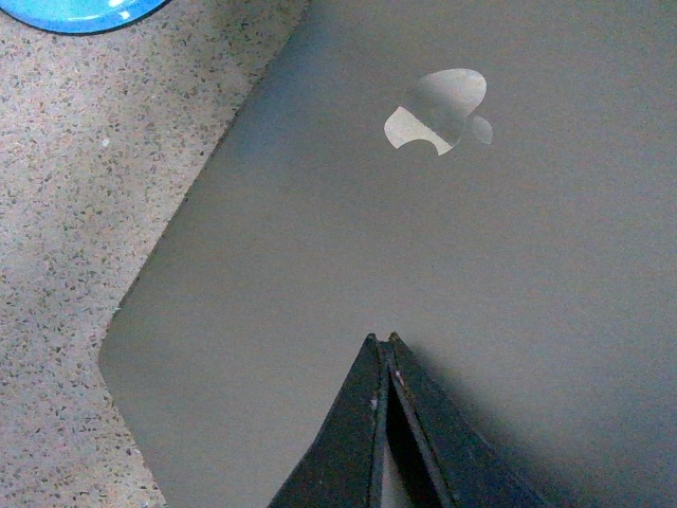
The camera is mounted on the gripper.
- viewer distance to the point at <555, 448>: 8.5 cm
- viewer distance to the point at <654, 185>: 8.8 cm
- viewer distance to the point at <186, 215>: 19.9 cm
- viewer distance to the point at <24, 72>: 21.6 cm
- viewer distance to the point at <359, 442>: 6.6 cm
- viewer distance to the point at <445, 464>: 6.3 cm
